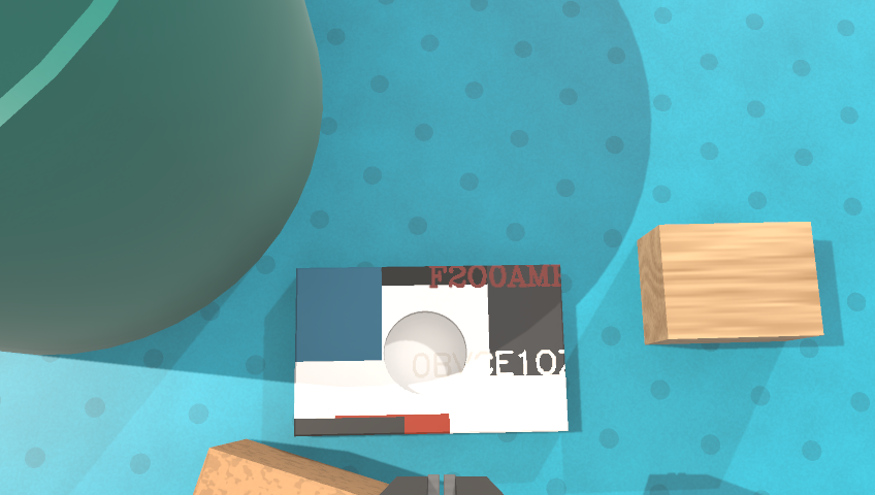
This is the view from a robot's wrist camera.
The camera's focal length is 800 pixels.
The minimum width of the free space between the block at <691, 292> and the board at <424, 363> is 2.5 cm.
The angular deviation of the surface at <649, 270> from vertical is 0°.
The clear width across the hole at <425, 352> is 2.4 cm.
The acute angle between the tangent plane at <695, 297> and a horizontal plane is 0°.
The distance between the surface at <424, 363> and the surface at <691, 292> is 7.7 cm.
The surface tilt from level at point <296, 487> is 0°.
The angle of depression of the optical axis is 79°.
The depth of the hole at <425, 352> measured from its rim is 0.5 cm.
